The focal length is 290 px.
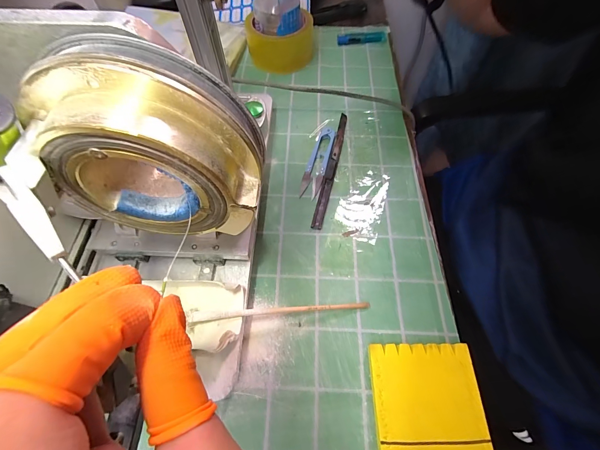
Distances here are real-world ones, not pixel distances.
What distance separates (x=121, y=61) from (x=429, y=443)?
0.296m

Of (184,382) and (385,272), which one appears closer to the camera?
(184,382)

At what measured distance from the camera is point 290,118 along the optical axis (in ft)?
1.300

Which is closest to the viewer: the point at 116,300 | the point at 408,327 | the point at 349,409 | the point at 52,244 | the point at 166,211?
the point at 116,300

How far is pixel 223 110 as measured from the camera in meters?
0.136

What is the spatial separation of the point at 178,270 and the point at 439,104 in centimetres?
45.5

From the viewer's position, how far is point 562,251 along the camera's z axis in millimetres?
274

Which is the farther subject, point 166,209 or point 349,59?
point 349,59

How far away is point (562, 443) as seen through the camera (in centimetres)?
31.2

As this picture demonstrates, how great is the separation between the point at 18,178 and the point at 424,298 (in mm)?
298

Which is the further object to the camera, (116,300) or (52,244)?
(52,244)

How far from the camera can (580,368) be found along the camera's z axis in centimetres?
25.3

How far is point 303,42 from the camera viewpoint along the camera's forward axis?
0.420m

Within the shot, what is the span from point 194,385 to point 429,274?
24.7 centimetres

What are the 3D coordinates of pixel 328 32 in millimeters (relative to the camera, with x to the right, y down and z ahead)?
(47, -322, 487)

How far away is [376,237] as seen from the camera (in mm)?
306

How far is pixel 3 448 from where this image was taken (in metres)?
0.064

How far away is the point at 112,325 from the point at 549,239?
0.361 metres

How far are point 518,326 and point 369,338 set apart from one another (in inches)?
6.50

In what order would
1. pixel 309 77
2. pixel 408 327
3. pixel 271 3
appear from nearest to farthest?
pixel 408 327
pixel 271 3
pixel 309 77

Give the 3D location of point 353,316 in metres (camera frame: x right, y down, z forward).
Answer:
(0.050, 0.085, 0.269)

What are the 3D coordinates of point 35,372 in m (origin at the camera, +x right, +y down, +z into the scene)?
(-0.066, 0.037, 0.073)

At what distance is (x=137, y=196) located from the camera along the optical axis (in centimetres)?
17.8
